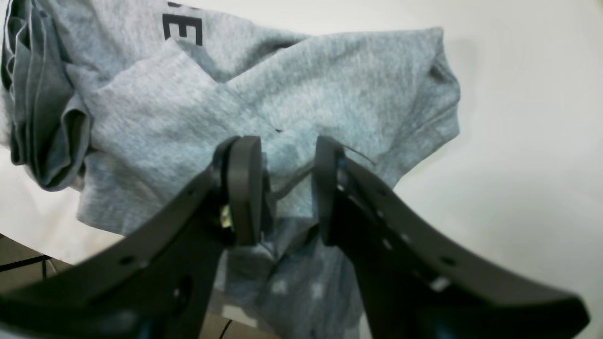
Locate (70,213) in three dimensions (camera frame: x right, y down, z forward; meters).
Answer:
(-0.193, 0.036, 0.214)

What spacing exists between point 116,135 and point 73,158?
0.043 m

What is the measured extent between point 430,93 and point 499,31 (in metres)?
0.068

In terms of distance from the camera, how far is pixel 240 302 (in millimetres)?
158

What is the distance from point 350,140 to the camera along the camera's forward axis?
0.149 metres

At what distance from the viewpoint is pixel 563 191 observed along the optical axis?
167mm

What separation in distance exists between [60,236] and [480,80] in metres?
0.345

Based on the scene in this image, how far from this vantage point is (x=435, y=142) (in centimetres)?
15.9

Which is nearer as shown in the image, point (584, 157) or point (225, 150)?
point (225, 150)

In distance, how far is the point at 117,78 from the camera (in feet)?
0.534

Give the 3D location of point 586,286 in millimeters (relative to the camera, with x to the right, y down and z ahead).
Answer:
(192, 78, 170)

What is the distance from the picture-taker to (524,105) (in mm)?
166

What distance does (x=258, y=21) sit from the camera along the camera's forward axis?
0.597 feet

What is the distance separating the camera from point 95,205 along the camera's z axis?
168mm

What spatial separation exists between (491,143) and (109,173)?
0.823ft

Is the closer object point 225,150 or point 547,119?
point 225,150

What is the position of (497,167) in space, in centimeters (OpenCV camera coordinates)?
(13.0, -0.1, 17.0)

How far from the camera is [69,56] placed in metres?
0.181

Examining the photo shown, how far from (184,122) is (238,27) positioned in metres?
0.069

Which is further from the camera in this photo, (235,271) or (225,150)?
(235,271)

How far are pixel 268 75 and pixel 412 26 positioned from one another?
102 mm
